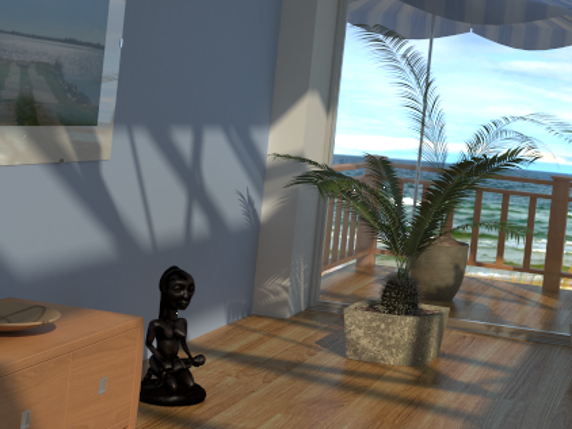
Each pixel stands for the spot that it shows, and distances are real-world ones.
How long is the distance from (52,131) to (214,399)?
1.27 m

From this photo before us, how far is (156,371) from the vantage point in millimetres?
4901

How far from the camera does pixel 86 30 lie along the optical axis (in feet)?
15.1

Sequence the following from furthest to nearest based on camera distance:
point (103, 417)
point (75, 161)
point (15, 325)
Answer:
point (75, 161), point (103, 417), point (15, 325)

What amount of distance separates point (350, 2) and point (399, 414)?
286 cm

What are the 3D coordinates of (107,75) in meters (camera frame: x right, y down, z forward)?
(-0.69, -0.55, 4.81)

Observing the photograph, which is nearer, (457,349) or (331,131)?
(457,349)

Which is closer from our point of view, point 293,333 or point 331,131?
point 293,333

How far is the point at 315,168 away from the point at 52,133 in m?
2.62

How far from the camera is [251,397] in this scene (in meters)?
5.02

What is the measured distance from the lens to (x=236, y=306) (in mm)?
6547

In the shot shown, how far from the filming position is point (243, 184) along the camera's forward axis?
6.40 metres

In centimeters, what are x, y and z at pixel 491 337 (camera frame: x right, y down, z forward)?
(114, 68, 665)

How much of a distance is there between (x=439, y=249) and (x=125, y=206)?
2315mm

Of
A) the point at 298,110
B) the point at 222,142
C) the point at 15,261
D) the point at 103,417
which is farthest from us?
the point at 298,110

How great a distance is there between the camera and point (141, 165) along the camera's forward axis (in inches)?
206

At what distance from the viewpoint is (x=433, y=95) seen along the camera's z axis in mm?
6798

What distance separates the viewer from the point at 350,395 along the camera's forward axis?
16.9ft

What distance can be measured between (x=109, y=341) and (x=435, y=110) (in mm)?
3339

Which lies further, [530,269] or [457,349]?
[530,269]

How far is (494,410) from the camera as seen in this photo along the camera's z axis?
5078 millimetres

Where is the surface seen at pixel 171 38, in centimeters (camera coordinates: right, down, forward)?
(-50, -77, 533)

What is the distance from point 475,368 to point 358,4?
2.29m
